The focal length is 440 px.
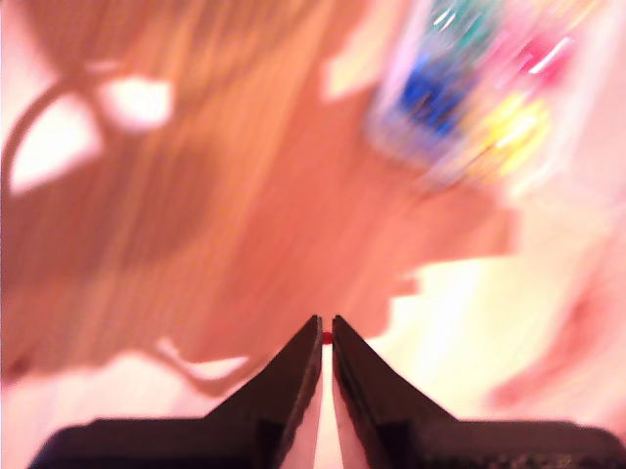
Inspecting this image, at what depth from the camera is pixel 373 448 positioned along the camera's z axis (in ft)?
0.247

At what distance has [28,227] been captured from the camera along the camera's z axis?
13.7cm

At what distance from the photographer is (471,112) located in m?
0.147

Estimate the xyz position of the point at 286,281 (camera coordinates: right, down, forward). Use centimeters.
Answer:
(-1.2, 1.6, 15.9)

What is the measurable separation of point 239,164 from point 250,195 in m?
0.011

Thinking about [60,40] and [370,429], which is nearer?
[370,429]

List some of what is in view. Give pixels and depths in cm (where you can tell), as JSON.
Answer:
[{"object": "box", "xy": [479, 88], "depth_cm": 14.5}, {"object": "tiny red pin", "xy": [328, 338]}]

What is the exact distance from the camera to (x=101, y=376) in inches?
6.00

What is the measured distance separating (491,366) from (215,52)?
0.527 feet

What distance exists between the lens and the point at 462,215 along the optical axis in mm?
167

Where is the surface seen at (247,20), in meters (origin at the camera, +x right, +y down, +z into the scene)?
(-0.022, -0.066, 0.136)

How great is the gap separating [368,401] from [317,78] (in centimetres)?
10.3

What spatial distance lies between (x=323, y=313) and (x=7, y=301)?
0.103m

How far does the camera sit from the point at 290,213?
0.503 ft

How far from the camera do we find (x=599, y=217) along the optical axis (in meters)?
0.180

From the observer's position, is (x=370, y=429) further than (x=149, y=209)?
No

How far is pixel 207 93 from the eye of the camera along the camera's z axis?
138mm

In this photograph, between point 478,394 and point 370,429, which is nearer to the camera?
point 370,429
